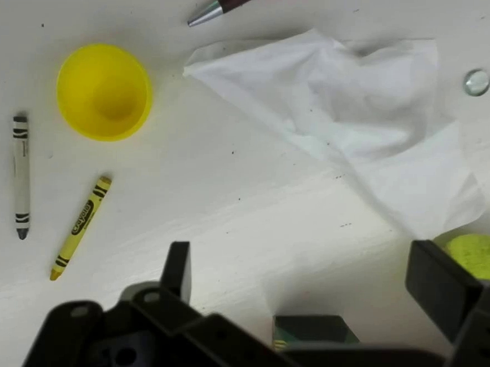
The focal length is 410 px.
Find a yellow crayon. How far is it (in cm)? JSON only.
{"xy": [102, 186], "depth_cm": 29.4}
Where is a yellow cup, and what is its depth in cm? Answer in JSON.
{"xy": [105, 92], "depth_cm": 28.6}
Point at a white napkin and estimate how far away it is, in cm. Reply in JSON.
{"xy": [344, 99], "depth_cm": 29.9}
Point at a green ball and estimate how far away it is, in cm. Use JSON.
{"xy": [486, 256], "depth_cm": 27.2}
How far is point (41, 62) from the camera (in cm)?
28.3
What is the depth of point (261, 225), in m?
0.311
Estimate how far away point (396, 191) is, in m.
0.313
